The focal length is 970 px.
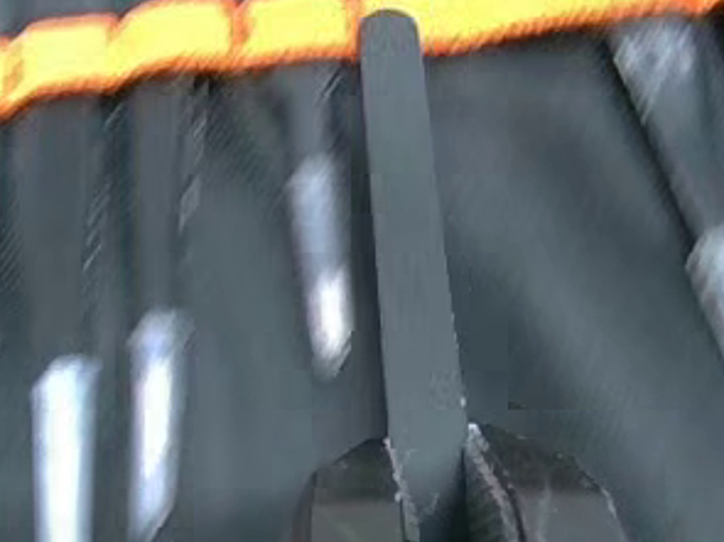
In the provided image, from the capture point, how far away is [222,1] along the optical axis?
139 millimetres

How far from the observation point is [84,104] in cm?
13.2

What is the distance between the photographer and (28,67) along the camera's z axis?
0.438ft

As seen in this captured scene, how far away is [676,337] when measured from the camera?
0.117 metres

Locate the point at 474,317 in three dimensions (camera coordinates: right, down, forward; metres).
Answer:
(0.014, 0.006, 0.117)

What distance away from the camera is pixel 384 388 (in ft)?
0.358

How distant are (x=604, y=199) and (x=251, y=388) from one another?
0.170 ft

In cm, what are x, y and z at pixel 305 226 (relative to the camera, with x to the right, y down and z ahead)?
(-0.7, -0.5, 12.2)

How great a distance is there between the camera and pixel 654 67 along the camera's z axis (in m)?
0.134

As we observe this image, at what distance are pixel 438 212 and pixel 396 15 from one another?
3.4 cm

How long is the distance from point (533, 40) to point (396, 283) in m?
0.050

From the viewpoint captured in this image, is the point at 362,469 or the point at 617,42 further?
the point at 617,42

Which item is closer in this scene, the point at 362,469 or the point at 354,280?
the point at 362,469

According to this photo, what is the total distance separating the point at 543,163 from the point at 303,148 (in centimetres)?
3.2

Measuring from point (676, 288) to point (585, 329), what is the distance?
14 mm

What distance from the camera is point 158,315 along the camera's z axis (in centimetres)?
11.7

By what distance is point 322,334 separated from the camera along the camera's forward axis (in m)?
0.115

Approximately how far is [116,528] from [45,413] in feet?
0.055

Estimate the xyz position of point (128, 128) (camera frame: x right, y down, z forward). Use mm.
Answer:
(-31, -19, 131)

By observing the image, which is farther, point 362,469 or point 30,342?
point 30,342

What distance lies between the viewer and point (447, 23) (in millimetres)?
138
